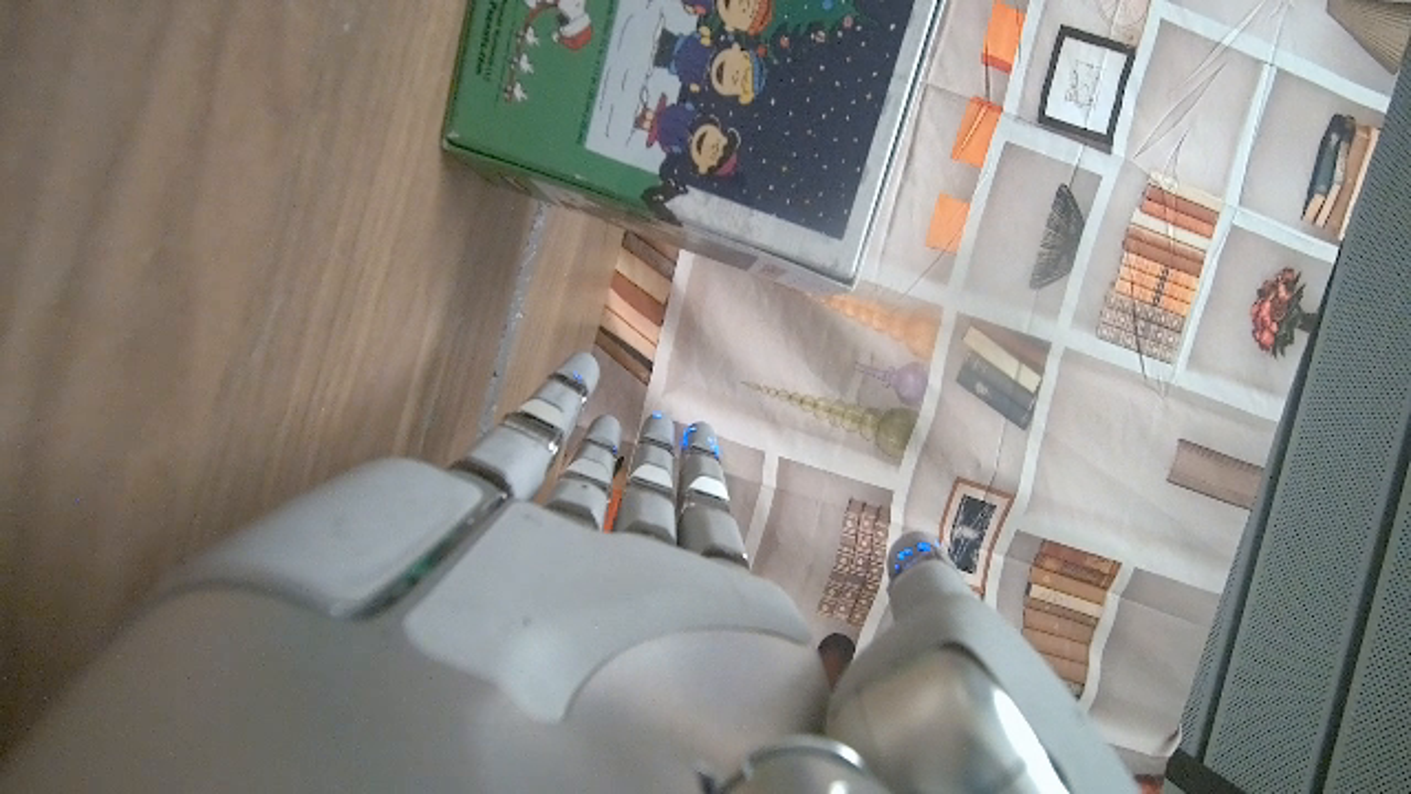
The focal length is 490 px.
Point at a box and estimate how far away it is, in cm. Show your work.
Pixel: (697, 117)
Edge pixels: (462, 42), (894, 150)
Size in the image = √((894 − 462)² + (150 − 42)²) = 445 px
True size ≈ 15.0 cm
Distance = focal length × true size / size in the image = 490 × 15.0 / 445 = 16.5 cm
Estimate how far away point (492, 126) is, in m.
0.167
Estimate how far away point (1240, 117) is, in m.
0.568
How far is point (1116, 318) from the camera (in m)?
0.577
